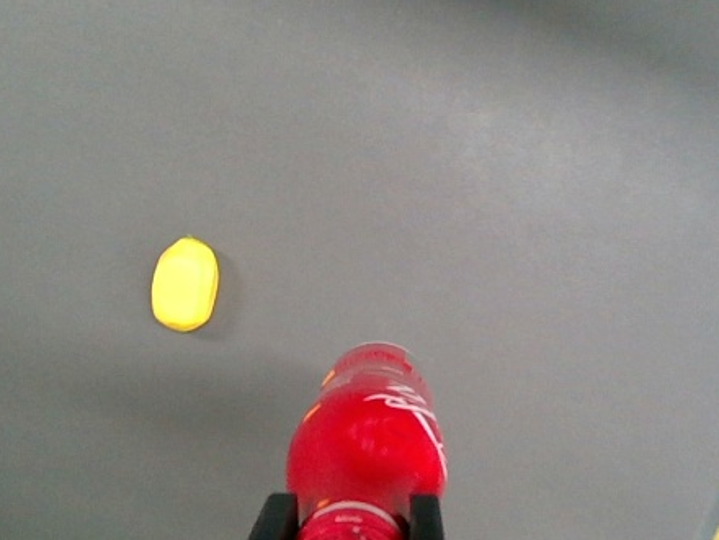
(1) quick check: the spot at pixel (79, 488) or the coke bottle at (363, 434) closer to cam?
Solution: the coke bottle at (363, 434)
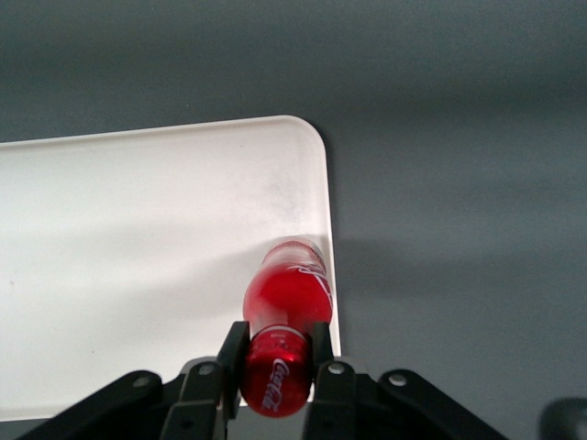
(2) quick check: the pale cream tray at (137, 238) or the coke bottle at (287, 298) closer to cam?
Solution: the coke bottle
